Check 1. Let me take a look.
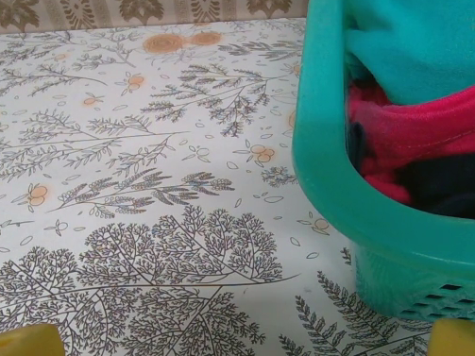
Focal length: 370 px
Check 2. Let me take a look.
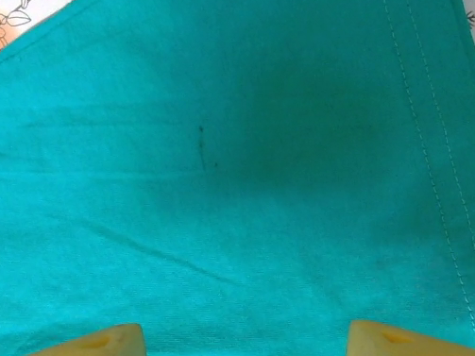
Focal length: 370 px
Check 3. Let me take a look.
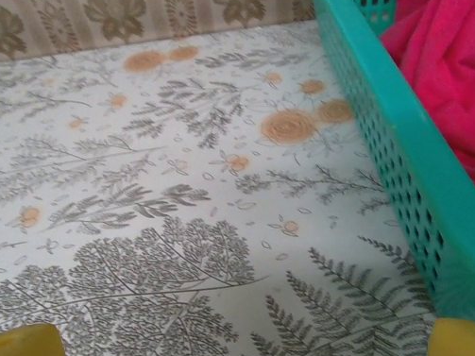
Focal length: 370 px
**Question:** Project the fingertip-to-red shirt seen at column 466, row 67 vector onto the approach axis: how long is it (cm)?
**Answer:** Approximately 11.0 centimeters

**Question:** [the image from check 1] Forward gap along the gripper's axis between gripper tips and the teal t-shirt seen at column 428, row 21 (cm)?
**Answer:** Approximately 8.6 centimeters

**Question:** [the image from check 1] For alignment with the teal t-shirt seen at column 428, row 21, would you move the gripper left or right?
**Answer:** Right

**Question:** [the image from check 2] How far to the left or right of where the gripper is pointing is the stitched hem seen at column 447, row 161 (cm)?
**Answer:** 6.3 centimeters to the right

